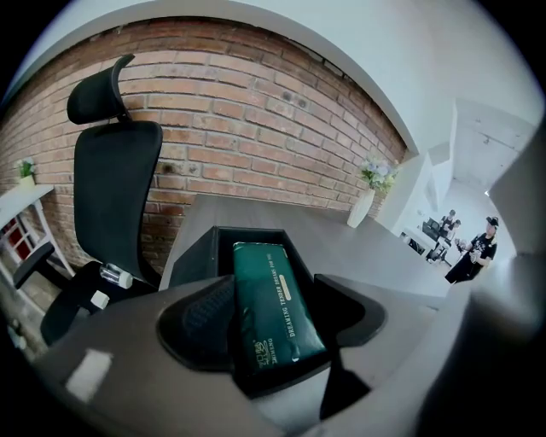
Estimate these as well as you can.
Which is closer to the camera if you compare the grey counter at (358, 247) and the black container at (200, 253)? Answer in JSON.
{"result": "black container"}
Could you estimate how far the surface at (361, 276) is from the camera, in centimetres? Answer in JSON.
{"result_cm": 30.2}
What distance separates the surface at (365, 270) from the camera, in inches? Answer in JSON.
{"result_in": 12.9}
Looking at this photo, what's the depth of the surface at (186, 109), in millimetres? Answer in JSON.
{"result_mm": 300}
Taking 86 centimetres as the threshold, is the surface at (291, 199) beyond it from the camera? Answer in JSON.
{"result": false}
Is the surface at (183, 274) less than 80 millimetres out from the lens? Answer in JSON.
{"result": false}
